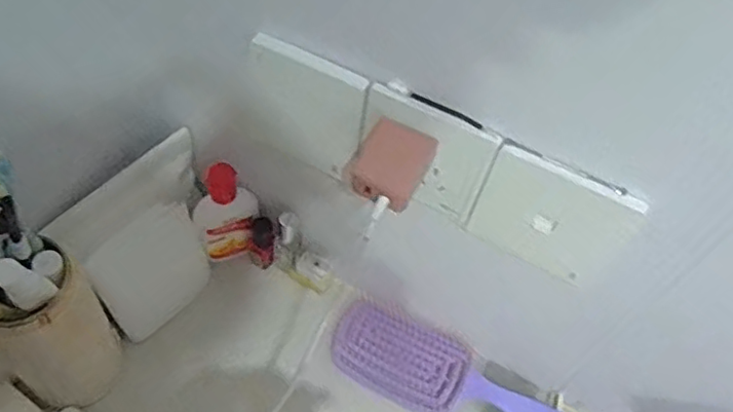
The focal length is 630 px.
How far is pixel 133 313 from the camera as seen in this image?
1.781ft

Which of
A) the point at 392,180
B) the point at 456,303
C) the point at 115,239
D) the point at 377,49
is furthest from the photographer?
the point at 377,49

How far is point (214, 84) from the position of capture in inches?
20.97

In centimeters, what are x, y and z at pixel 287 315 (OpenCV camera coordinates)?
(-7.4, 10.2, 58.2)

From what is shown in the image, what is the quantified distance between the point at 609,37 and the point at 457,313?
0.368 m

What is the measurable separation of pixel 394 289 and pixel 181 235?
0.196 m

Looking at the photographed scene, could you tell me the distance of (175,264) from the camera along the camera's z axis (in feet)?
1.844

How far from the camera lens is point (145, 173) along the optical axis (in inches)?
20.81

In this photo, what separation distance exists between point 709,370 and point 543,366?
120 mm

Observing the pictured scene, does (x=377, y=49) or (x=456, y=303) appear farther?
(x=377, y=49)

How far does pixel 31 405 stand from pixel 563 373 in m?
0.444

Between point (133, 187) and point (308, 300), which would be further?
point (308, 300)

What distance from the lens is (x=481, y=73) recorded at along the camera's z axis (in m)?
0.725

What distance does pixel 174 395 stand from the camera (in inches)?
21.02

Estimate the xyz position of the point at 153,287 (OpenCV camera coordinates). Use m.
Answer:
(-0.192, 0.073, 0.554)

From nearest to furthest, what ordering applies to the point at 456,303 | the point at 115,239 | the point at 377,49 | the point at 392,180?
the point at 392,180 → the point at 115,239 → the point at 456,303 → the point at 377,49

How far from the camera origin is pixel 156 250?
54.3cm

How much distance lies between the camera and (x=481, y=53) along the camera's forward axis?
70.4 cm

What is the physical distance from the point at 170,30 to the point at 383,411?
0.355 meters

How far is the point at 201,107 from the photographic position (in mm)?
535

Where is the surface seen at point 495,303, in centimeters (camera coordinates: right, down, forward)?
(10.8, 8.3, 55.3)

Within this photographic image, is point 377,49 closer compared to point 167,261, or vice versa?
point 167,261
